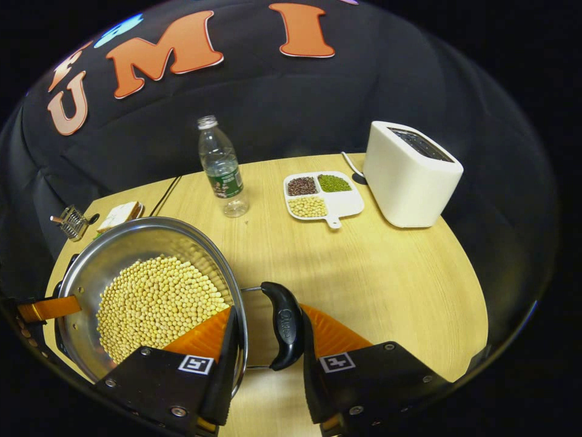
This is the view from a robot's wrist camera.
Depth check: which is nearer the camera, the spot at pixel (378, 277) or the spot at pixel (328, 317)?

the spot at pixel (328, 317)

Calculate the distance from the spot at pixel (265, 144) to the table at (390, 273).

around 52.1cm

Based on this photo, what's the distance between the spot at pixel (308, 155) and the spot at pixel (138, 209)?

around 55.3cm

please estimate depth for the table at (390, 273)

around 27.2cm

the depth at the spot at pixel (264, 92)?

around 43.4cm

Please tell me the depth of the spot at pixel (265, 144) as seen from the camera.

around 56.5cm

Give the depth of the spot at pixel (274, 275) relative to the camera.

around 28.6cm

Does the spot at pixel (308, 155) lie farther from the camera than the spot at pixel (138, 209)?

yes

